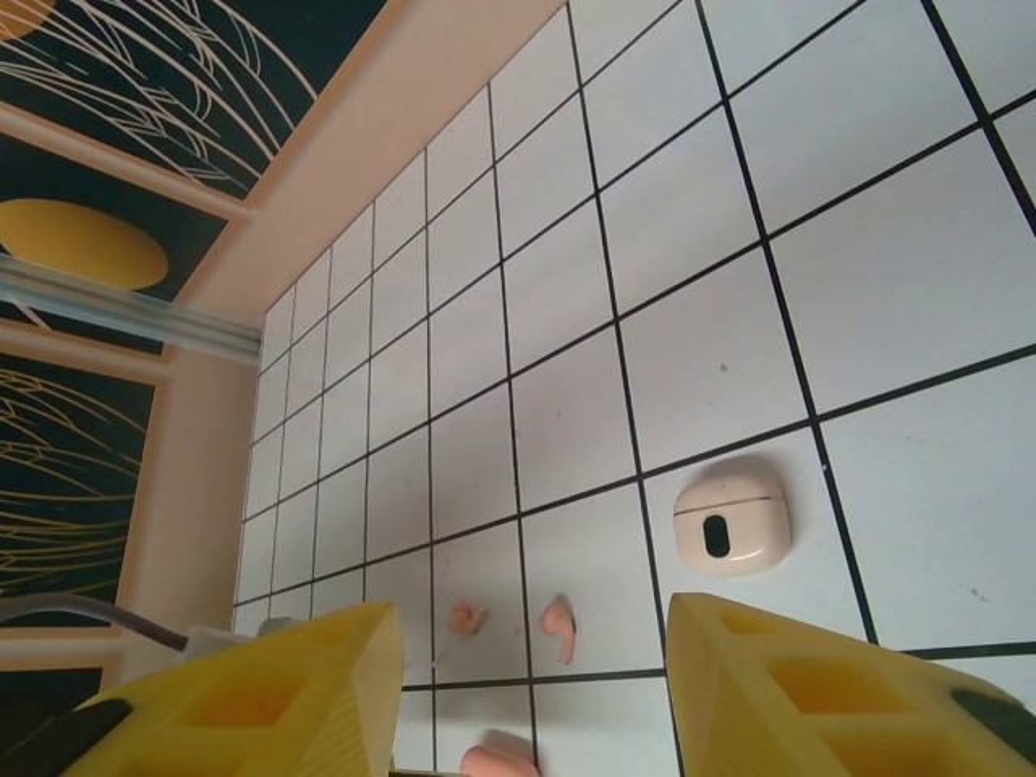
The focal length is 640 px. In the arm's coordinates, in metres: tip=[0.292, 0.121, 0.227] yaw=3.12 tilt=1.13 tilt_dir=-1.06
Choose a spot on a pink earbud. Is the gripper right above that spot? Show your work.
Pink earbud: pixel (559, 622)
Going straight down, the gripper lands at: (982, 655)
Offset right in the image ≈ -0.202 m
Offset up in the image ≈ 0.027 m
Image right, in the arm's axes = (cos(yaw), sin(yaw)) = (cos(3.12), sin(3.12)) = (-1.000, 0.022)
Image up, in the arm's axes = (-sin(yaw), cos(yaw)) = (-0.022, -1.000)
Move = offset right * image right + offset up * image up = -0.202 * (-1.000, 0.022) + 0.027 * (-0.022, -1.000) = (0.201, -0.031) m
Goal = tip + move = (0.292, 0.121) + (0.201, -0.031) = (0.493, 0.090) m
Distance to move = sqrt(0.201^2 + (-0.031)^2) = 0.203 m
Lined up (within 0.02 m)? 0.203 >= 0.02, so no
